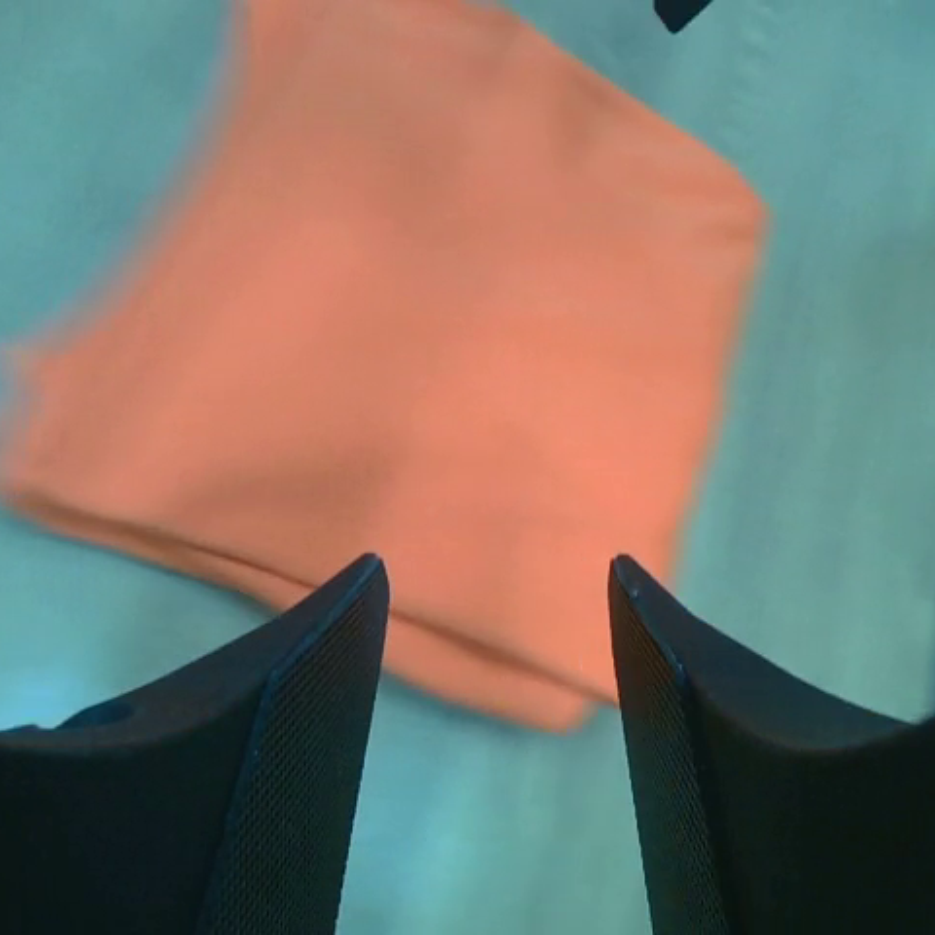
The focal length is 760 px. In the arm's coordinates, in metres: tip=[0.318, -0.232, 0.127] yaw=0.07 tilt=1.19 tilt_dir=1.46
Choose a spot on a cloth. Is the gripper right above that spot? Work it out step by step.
Cloth: pixel (423, 322)
Where the gripper would land: (361, 611)
Gap right in the image ≈ 0.016 m
Gap up in the image ≈ 0.105 m
Image right, in the arm's axes = (cos(yaw), sin(yaw)) = (cos(0.07), sin(0.07)) = (0.998, 0.070)
Image up, in the arm's axes = (-sin(yaw), cos(yaw)) = (-0.070, 0.998)
Move = gap right × image right + gap up × image up = 0.016 × (0.998, 0.070) + 0.105 × (-0.070, 0.998) = (0.009, 0.106) m
Target = tip + move = (0.318, -0.232) + (0.009, 0.106) = (0.327, -0.126) m
Distance to move = √(0.009² + 0.106²) = 0.106 m
Lined up (within 0.02 m)? 0.106 ≥ 0.02, so no
